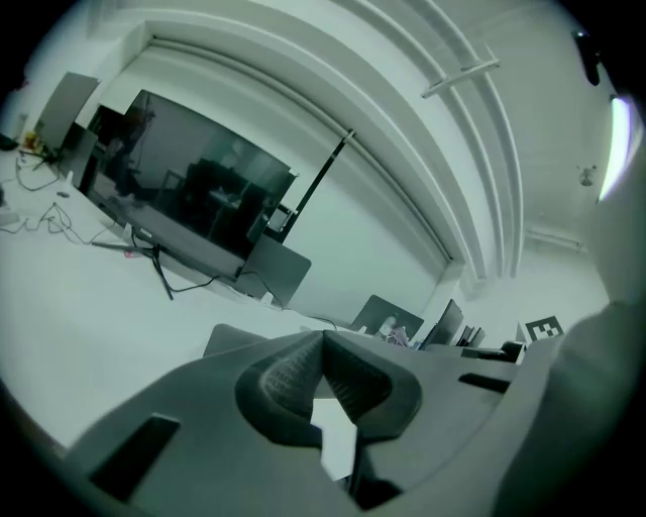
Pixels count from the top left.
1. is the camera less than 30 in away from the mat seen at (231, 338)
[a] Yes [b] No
a
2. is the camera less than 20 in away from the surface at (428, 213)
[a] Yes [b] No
b
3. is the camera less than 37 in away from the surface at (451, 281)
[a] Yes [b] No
b
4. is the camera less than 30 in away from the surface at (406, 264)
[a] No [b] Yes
a
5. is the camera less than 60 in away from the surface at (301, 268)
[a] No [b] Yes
b
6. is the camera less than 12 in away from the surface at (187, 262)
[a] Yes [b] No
b
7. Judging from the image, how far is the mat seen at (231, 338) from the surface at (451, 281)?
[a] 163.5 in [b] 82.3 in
b
